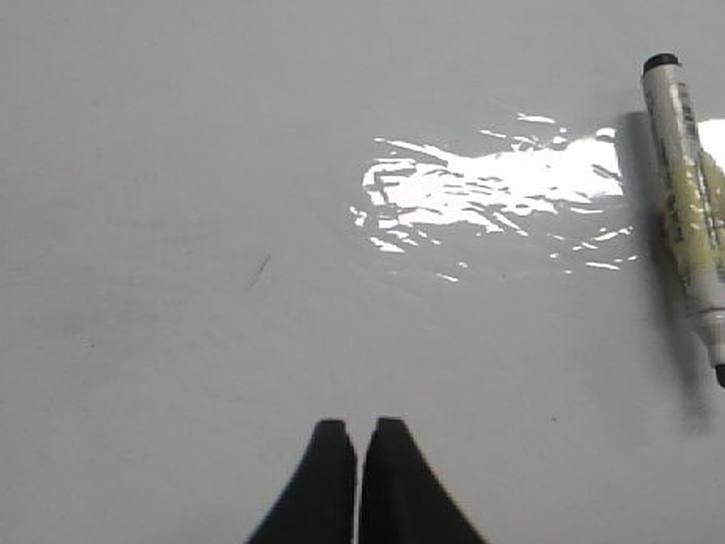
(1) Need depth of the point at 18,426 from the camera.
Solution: about 286 millimeters
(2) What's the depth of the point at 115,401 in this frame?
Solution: about 287 millimeters
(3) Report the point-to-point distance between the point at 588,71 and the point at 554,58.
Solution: about 16 millimeters
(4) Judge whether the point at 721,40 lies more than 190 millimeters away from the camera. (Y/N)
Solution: Y
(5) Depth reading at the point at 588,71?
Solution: about 332 millimeters
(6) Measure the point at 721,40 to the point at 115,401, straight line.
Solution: about 290 millimeters
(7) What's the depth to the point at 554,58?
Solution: about 335 millimeters
